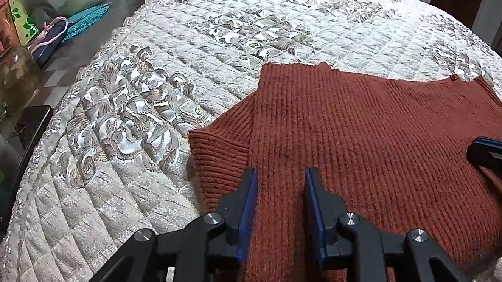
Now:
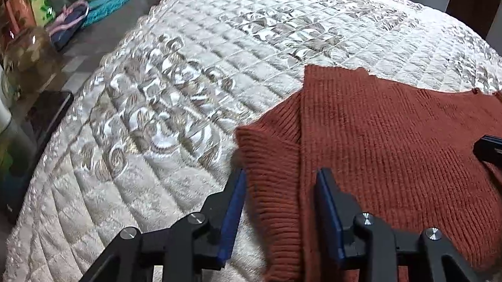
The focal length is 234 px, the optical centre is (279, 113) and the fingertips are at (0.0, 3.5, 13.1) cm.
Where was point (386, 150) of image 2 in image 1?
[342, 146]
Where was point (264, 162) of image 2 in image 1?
[213, 164]
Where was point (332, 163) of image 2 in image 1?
[280, 162]
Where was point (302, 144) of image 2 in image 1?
[251, 144]
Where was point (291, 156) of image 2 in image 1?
[239, 157]
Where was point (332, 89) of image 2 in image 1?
[287, 87]
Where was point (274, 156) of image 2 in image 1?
[222, 158]
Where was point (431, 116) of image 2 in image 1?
[400, 107]
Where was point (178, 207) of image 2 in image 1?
[139, 209]
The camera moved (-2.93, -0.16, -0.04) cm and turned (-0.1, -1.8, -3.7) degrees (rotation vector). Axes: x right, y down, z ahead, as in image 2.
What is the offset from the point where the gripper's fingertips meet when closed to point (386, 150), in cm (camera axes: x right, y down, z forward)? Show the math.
Same point in image 1: (342, 146)
Lens distortion: too large to triangulate
Estimated depth: about 14.9 cm
Right of the camera: about 7.4 cm
Down from the camera: about 2.6 cm
From the fingertips = (right, down, depth) - fingertips = (7.4, 2.6, 14.9) - (0.0, 3.5, 13.1) = (7.4, -0.9, 1.8) cm
If I closed now, would that point be between the fingertips? no
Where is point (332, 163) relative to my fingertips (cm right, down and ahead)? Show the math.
Same point in image 1: (280, 162)
Lens distortion: small
Without the rotation = (280, 162) rotated by (0.1, 1.8, 3.7) degrees = (284, 162)
Parallax in x = 284 - 332 = -48 px
Pixels from centre = 284 - 279 = 5 px
Depth = (focal length * move right - pixels from centre * move ahead) / parallax = (234 * (-2.93) - 5 * (-0.04)) / (-48) = (-685.62 - (-0.2)) / (-48) = -685.42 / (-48) = 14.3 cm
Right of the camera: about 3.4 cm
Down from the camera: about 3.2 cm
From the fingertips = (right, down, depth) - fingertips = (3.4, 3.2, 14.3) - (0.0, 3.5, 13.1) = (3.4, -0.3, 1.2) cm
If I closed now, would that point be between the fingertips? maybe
